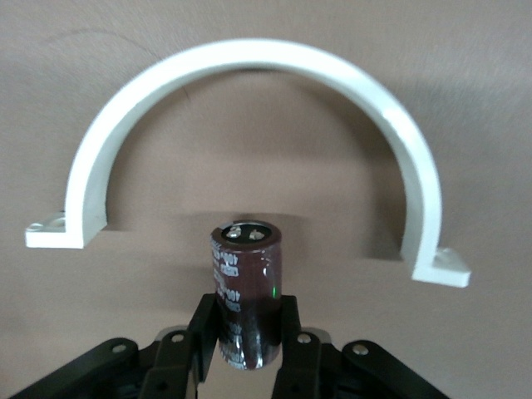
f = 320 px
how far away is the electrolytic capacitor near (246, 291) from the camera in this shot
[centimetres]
13.0 cm
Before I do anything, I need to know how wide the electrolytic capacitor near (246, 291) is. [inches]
1.1 in
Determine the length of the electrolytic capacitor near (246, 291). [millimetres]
65 mm
